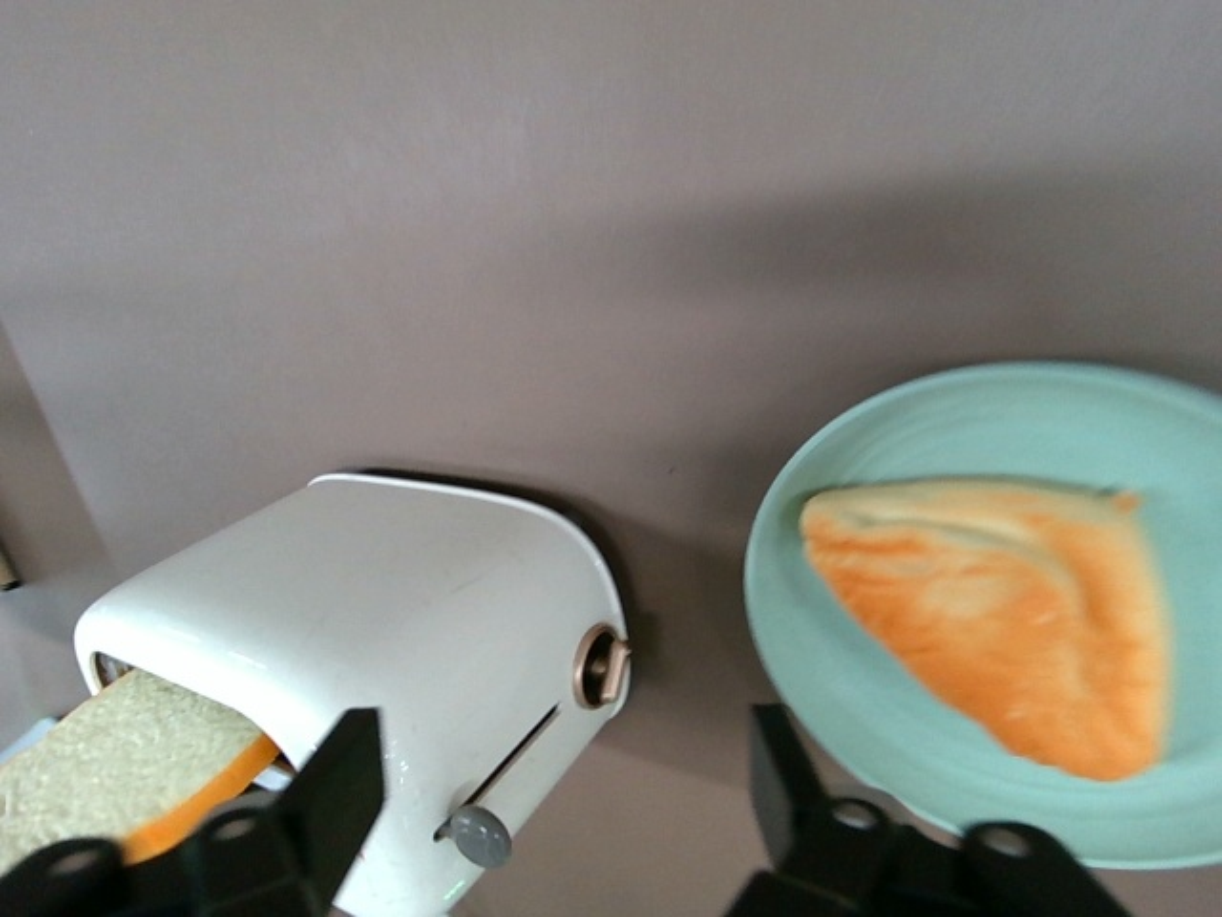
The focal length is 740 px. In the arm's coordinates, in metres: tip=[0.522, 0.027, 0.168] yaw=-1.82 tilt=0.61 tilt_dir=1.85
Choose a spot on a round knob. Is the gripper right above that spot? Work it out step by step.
Round knob: at (604, 667)
Where the gripper would land: (804, 454)
Gap right in the picture ≈ -0.076 m
Gap up in the picture ≈ -0.113 m
Picture right, in the arm's axes = (cos(yaw), sin(yaw)) = (cos(-1.82), sin(-1.82)) = (-0.247, -0.969)
Picture up, in the arm's axes = (-sin(yaw), cos(yaw)) = (0.969, -0.247)
Move = gap right * picture right + gap up * picture up = -0.076 * (-0.247, -0.969) + (-0.113) * (0.969, -0.247) = (-0.091, 0.102) m
Target = tip + move = (0.522, 0.027) + (-0.091, 0.102) = (0.431, 0.129) m
Distance to move = sqrt((-0.091)^2 + 0.102^2) = 0.137 m
Lined up (within 0.02 m)? 0.137 >= 0.02, so no
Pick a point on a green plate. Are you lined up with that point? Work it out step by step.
Green plate: at (793, 545)
Where the gripper would land: (804, 454)
Gap right in the picture ≈ -0.004 m
Gap up in the picture ≈ -0.045 m
Picture right, in the arm's axes = (cos(yaw), sin(yaw)) = (cos(-1.82), sin(-1.82)) = (-0.247, -0.969)
Picture up, in the arm's axes = (-sin(yaw), cos(yaw)) = (0.969, -0.247)
Move = gap right * picture right + gap up * picture up = -0.004 * (-0.247, -0.969) + (-0.045) * (0.969, -0.247) = (-0.043, 0.015) m
Target = tip + move = (0.522, 0.027) + (-0.043, 0.015) = (0.479, 0.042) m
Distance to move = sqrt((-0.043)^2 + 0.015^2) = 0.046 m
Lined up (within 0.02 m)? 0.046 >= 0.02, so no
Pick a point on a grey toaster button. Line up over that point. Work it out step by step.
Grey toaster button: at (474, 835)
Where the gripper would land: (804, 454)
Gap right in the picture ≈ -0.067 m
Gap up in the picture ≈ -0.110 m
Picture right, in the arm's axes = (cos(yaw), sin(yaw)) = (cos(-1.82), sin(-1.82)) = (-0.247, -0.969)
Picture up, in the arm's axes = (-sin(yaw), cos(yaw)) = (0.969, -0.247)
Move = gap right * picture right + gap up * picture up = -0.067 * (-0.247, -0.969) + (-0.110) * (0.969, -0.247) = (-0.090, 0.092) m
Target = tip + move = (0.522, 0.027) + (-0.090, 0.092) = (0.432, 0.119) m
Distance to move = sqrt((-0.090)^2 + 0.092^2) = 0.129 m
Already lined up (within 0.02 m)? 0.129 >= 0.02, so no
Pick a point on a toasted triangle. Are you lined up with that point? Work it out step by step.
Toasted triangle: at (1001, 610)
Where the gripper would land: (804, 454)
Gap right in the picture ≈ 0.075 m
Gap up in the picture ≈ -0.030 m
Picture right, in the arm's axes = (cos(yaw), sin(yaw)) = (cos(-1.82), sin(-1.82)) = (-0.247, -0.969)
Picture up, in the arm's axes = (-sin(yaw), cos(yaw)) = (0.969, -0.247)
Move = gap right * picture right + gap up * picture up = 0.075 * (-0.247, -0.969) + (-0.030) * (0.969, -0.247) = (-0.048, -0.065) m
Target = tip + move = (0.522, 0.027) + (-0.048, -0.065) = (0.474, -0.038) m
Distance to move = sqrt((-0.048)^2 + (-0.065)^2) = 0.081 m
Lined up (within 0.02 m)? 0.081 >= 0.02, so no
